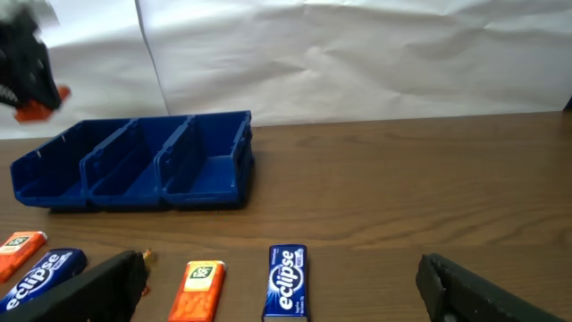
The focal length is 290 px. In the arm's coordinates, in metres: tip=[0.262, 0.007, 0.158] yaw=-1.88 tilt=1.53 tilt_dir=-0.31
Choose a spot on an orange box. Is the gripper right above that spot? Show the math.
Orange box: pixel (193, 309)
Going straight down, the gripper lands: below the image
Gap right in the image ≈ -0.094 m
Gap up in the image ≈ 0.082 m
Image right, in the arm's axes = (cos(yaw), sin(yaw)) = (cos(-1.88), sin(-1.88)) = (-0.304, -0.953)
Image up, in the arm's axes = (-sin(yaw), cos(yaw)) = (0.953, -0.304)
Move = gap right * image right + gap up * image up = -0.094 * (-0.304, -0.953) + 0.082 * (0.953, -0.304) = (0.107, 0.065) m
Target = tip + move = (0.262, 0.007) + (0.107, 0.065) = (0.369, 0.072) m
Length of the move = sqrt(0.107^2 + 0.065^2) = 0.125 m
Lined up (within 0.02 m)? 0.125 >= 0.02, so no
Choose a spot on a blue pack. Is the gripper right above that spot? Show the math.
Blue pack: pixel (287, 295)
Going straight down, the gripper lands: below the image
Gap right in the image ≈ -0.010 m
Gap up in the image ≈ 0.082 m
Image right, in the arm's axes = (cos(yaw), sin(yaw)) = (cos(-1.88), sin(-1.88)) = (-0.304, -0.953)
Image up, in the arm's axes = (-sin(yaw), cos(yaw)) = (0.953, -0.304)
Move = gap right * image right + gap up * image up = -0.010 * (-0.304, -0.953) + 0.082 * (0.953, -0.304) = (0.081, -0.015) m
Target = tip + move = (0.262, 0.007) + (0.081, -0.015) = (0.343, -0.008) m
Length of the move = sqrt(0.081^2 + (-0.015)^2) = 0.082 m
Lined up (within 0.02 m)? 0.082 >= 0.02, so no
